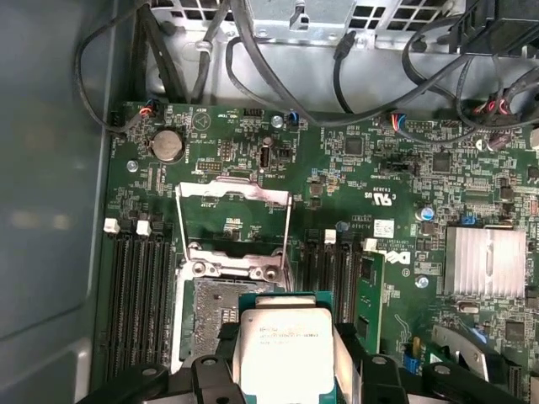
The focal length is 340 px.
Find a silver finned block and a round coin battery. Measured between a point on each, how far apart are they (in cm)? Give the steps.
Silver finned block: at (484, 262), depth ≈ 20.4 cm
Round coin battery: at (167, 146), depth ≈ 21.8 cm
Difference across the image ≈ 21.2 cm
Depth difference = 21.8 - 20.4 = 1.4 cm
Distance = sqrt(difference across the image^2 + depth difference^2) = sqrt(21.2^2 + 1.4^2) = 21.2 cm
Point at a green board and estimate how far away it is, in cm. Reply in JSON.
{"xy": [362, 168], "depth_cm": 22.0}
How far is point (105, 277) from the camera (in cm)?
21.9
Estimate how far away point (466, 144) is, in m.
0.219
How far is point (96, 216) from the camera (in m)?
0.216
